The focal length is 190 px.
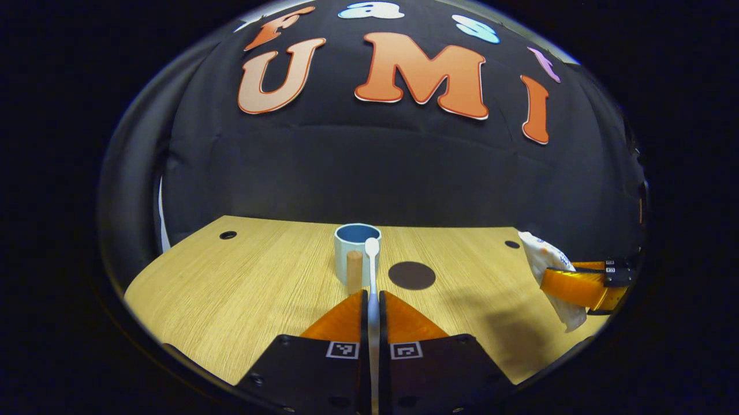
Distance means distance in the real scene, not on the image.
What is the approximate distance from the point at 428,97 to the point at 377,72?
15.6cm

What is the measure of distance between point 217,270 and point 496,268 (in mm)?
645

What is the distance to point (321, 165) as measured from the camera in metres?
0.486

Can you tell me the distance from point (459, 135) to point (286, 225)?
1.972ft

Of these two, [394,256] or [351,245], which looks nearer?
[351,245]

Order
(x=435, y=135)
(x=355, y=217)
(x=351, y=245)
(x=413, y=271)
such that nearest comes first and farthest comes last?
(x=351, y=245)
(x=413, y=271)
(x=435, y=135)
(x=355, y=217)

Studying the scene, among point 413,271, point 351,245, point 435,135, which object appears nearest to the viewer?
point 351,245

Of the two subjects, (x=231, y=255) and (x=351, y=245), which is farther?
(x=231, y=255)

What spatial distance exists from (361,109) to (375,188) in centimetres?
25.2

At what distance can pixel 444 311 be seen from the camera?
24.2cm

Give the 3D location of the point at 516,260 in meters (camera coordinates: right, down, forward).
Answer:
(0.397, 0.154, 0.362)

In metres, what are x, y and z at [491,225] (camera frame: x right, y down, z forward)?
(0.447, 0.061, 0.565)

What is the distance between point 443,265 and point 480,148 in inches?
15.35

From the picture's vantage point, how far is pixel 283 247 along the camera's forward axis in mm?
422

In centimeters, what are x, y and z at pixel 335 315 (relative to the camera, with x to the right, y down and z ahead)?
(-2.0, 7.3, 9.4)

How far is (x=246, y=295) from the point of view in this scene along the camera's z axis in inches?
9.57

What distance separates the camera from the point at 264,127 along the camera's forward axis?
43.4 cm

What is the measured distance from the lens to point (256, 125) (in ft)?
1.412

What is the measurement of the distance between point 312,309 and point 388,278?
15.8 centimetres

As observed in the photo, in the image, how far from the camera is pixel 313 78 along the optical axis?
36.9cm

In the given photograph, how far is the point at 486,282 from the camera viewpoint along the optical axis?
0.300 metres

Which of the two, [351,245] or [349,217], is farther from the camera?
[349,217]

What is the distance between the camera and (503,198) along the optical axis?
20.12 inches
